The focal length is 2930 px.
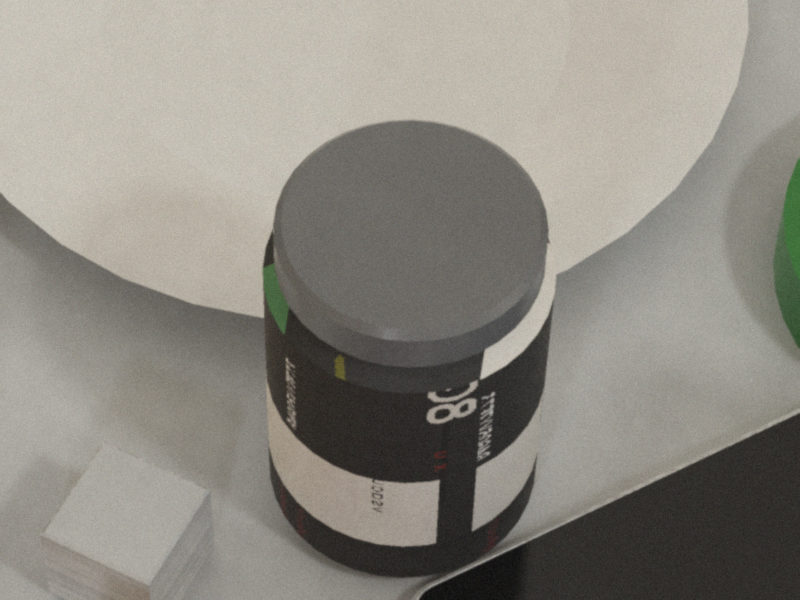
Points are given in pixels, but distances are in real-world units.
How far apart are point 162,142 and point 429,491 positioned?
0.172 metres

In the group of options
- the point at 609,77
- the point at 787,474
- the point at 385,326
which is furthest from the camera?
the point at 609,77

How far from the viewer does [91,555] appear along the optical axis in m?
0.751

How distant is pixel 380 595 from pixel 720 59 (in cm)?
19.9

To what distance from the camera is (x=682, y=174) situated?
84.1 centimetres

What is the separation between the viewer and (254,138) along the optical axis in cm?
86.5

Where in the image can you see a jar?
(406, 346)

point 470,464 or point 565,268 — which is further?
point 565,268

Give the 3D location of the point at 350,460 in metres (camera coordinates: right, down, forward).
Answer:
(-0.012, 0.040, 0.736)

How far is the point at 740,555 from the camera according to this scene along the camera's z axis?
0.782 metres

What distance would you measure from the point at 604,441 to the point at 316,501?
9.4 centimetres

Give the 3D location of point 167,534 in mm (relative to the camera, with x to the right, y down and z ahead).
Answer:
(-60, 60, 755)

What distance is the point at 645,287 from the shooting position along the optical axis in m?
0.842

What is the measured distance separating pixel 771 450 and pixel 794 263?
55 millimetres

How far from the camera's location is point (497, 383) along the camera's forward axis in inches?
28.14

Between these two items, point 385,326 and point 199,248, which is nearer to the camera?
point 385,326

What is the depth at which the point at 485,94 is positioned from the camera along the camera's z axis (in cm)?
87.6

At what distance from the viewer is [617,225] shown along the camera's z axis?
0.830 metres
